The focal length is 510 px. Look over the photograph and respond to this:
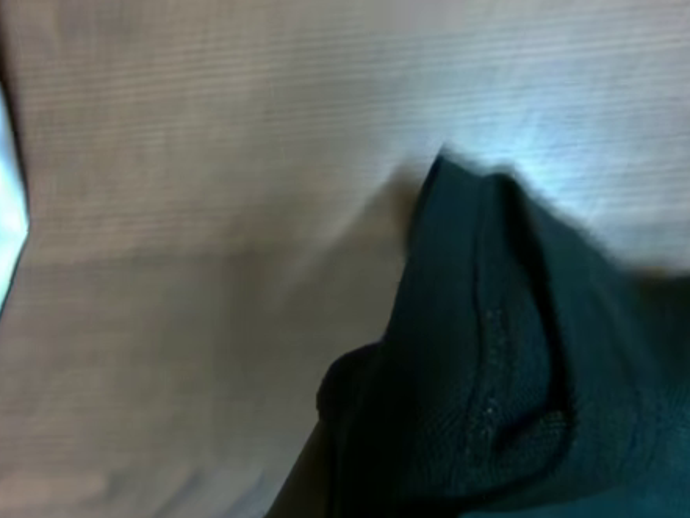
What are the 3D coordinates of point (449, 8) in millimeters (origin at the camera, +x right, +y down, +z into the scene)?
(40, -94, 190)

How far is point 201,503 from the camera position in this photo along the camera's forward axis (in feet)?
0.690

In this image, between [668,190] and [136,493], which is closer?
[668,190]

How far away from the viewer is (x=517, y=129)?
7.51 inches

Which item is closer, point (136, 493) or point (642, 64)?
point (642, 64)

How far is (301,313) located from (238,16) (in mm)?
117

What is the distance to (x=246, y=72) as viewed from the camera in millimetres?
198

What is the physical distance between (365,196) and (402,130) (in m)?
0.029

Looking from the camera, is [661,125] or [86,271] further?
[86,271]

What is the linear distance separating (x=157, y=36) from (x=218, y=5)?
2.7 cm

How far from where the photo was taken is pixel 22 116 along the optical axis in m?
0.207

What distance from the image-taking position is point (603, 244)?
19.1cm

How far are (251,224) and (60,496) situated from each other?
5.54 inches

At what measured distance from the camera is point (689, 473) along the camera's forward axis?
16.8 centimetres

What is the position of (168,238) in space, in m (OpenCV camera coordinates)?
(-0.070, -0.008, 0.205)

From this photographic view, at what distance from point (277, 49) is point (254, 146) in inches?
1.50

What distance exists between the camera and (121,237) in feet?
0.677

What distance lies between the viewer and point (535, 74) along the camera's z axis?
189mm

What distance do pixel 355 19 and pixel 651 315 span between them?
156 millimetres

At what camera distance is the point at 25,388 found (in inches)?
8.40

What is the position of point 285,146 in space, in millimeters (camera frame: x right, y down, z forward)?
(-23, -44, 199)
